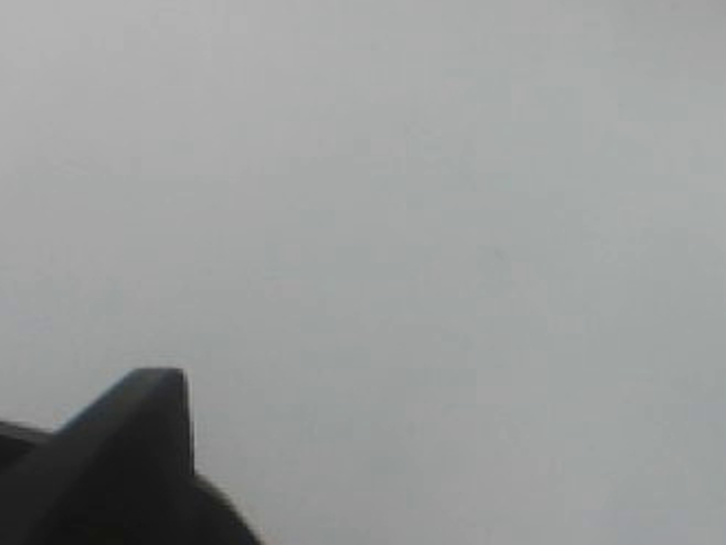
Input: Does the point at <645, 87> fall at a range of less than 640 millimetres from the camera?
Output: yes
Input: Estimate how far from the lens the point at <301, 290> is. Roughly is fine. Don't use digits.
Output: three hundred seventy-eight millimetres
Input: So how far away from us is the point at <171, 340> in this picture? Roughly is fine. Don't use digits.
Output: three hundred seventy-five millimetres
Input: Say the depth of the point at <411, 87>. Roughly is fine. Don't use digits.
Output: four hundred twelve millimetres
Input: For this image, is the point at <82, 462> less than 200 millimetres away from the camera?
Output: yes
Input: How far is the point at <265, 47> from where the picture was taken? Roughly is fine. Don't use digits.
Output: four hundred twenty-seven millimetres
